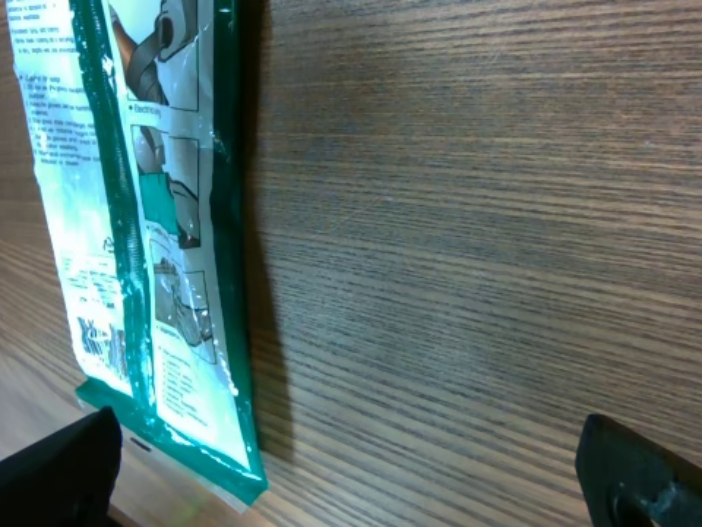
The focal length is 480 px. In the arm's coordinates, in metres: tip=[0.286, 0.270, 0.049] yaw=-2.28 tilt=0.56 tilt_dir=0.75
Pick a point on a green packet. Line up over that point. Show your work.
Green packet: at (127, 63)
Where the gripper would land: (456, 319)
Offset right in the picture ≈ -0.122 m
Offset up in the picture ≈ 0.072 m
Picture right, in the arm's axes = (cos(yaw), sin(yaw)) = (cos(-2.28), sin(-2.28)) = (-0.651, -0.759)
Picture up, in the arm's axes = (-sin(yaw), cos(yaw)) = (0.759, -0.651)
Move = offset right × picture right + offset up × picture up = -0.122 × (-0.651, -0.759) + 0.072 × (0.759, -0.651) = (0.134, 0.046) m
New position = tip + move = (0.286, 0.270) + (0.134, 0.046) = (0.420, 0.316) m
Distance to move = √(0.134² + 0.046²) = 0.142 m
Lined up before the move (within 0.02 m)? 0.142 ≥ 0.02, so no
